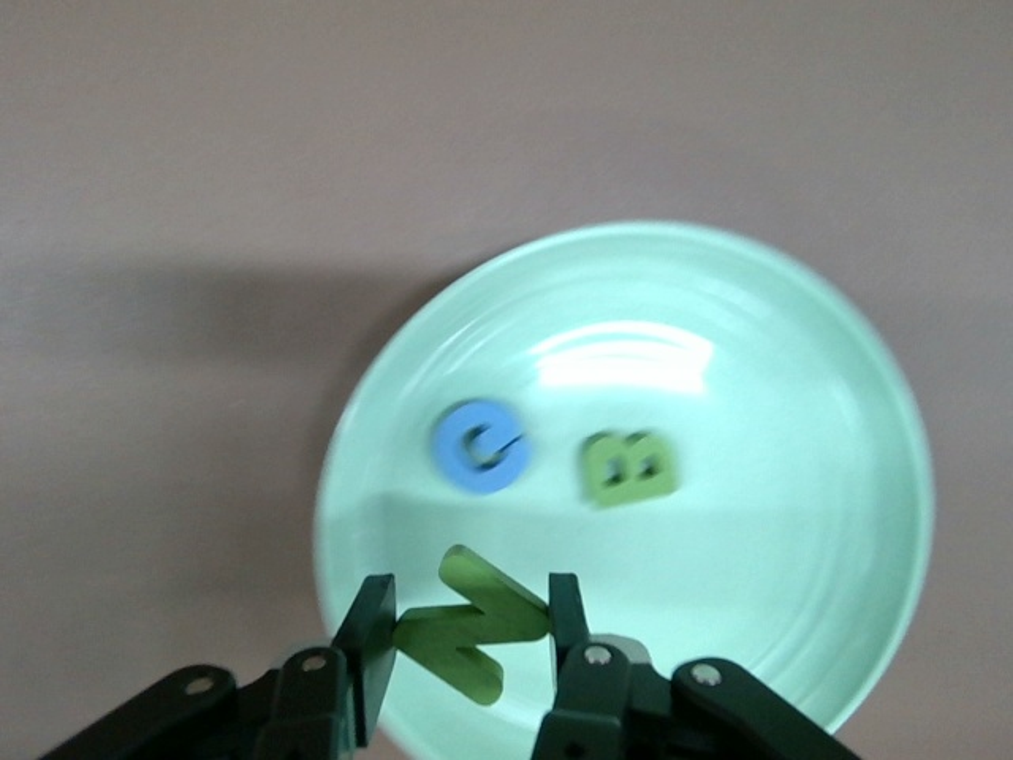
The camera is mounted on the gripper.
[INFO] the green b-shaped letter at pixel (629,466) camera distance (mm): 204
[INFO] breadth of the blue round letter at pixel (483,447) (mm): 30
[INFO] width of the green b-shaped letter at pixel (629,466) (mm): 32
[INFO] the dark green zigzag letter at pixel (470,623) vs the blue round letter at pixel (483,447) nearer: dark green zigzag letter
